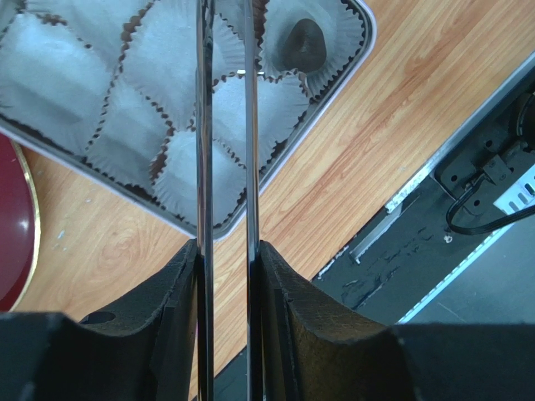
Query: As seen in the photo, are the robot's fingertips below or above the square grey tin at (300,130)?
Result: below
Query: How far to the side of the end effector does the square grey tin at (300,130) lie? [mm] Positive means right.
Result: 48
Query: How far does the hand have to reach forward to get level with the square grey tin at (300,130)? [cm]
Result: 11.8
